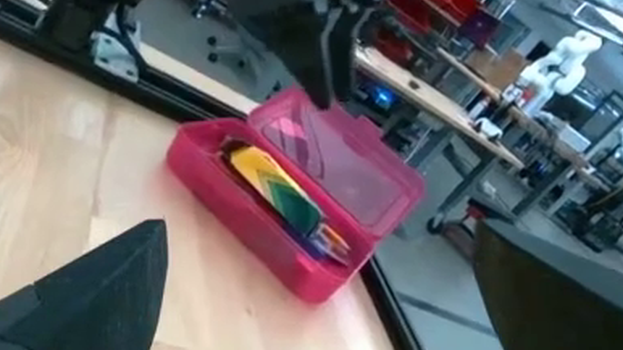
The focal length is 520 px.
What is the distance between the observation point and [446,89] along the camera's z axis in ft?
12.992

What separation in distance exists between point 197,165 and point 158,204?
0.055 meters

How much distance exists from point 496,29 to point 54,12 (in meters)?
4.262

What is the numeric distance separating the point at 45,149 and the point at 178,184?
0.408 ft

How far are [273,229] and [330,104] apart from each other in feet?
0.430

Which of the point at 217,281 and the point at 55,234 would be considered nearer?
the point at 55,234

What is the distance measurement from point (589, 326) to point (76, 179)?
15.38 inches

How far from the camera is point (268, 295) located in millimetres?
446

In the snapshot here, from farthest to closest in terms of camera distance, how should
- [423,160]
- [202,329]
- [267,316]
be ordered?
[423,160] → [267,316] → [202,329]

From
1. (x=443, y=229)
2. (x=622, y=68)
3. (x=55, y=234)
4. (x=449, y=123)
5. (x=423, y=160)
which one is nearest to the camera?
(x=55, y=234)

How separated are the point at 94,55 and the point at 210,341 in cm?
33.1

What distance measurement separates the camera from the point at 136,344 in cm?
8.8

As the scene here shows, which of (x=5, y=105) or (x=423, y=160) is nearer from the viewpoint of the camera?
(x=5, y=105)

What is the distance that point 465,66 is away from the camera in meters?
3.862

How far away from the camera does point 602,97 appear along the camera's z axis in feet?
16.934

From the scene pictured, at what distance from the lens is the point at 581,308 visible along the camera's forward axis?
0.259 feet

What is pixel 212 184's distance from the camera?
47.7 centimetres

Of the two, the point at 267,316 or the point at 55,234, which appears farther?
the point at 267,316

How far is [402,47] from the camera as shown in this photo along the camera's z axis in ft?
13.141

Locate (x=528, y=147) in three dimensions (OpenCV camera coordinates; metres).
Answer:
(1.434, -0.187, 3.596)

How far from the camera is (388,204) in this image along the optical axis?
64.9 cm

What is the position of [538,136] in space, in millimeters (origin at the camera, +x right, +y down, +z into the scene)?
(1410, -247, 3384)

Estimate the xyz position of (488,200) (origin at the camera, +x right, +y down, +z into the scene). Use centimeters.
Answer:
(118.4, 17.1, 365.5)
